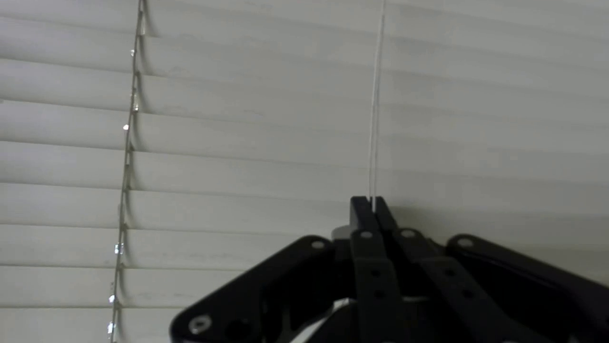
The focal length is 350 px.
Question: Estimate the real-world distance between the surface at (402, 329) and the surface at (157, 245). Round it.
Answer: 14 cm

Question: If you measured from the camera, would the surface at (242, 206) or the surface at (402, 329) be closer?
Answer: The surface at (402, 329)

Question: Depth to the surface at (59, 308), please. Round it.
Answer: 17 cm

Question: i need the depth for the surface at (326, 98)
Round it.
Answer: 19 cm

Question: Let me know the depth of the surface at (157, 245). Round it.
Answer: 17 cm

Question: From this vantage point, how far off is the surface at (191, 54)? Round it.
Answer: 18 cm

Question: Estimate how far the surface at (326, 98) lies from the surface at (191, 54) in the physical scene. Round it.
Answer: 7 cm

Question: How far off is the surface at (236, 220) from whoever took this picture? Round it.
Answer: 18 cm

